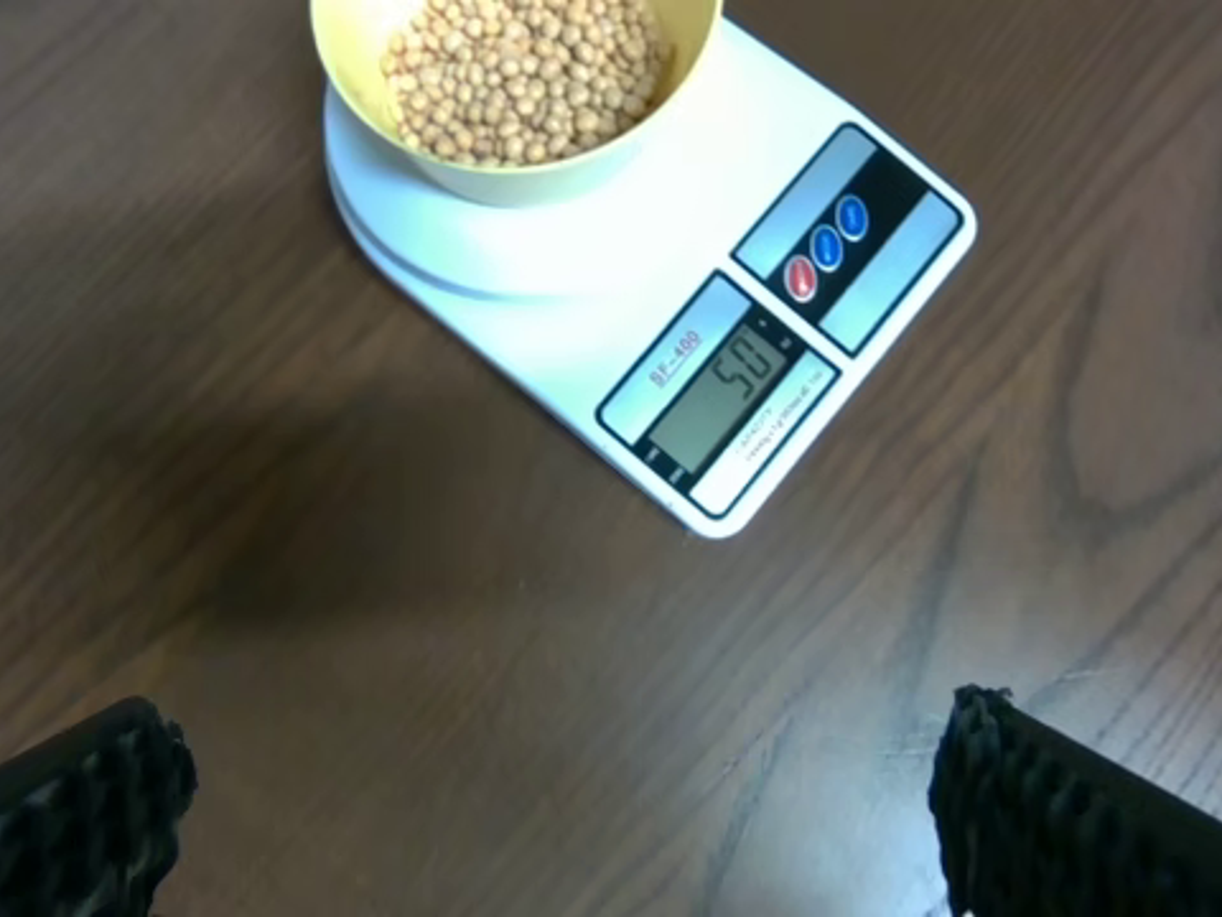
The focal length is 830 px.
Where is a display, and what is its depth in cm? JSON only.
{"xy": [739, 378], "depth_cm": 27.7}
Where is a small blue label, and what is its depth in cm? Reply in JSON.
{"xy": [851, 207], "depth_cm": 28.6}
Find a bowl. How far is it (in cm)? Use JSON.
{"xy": [556, 179], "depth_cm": 23.6}
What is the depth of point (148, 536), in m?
0.29
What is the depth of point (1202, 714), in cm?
26.5
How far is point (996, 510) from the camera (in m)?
0.28
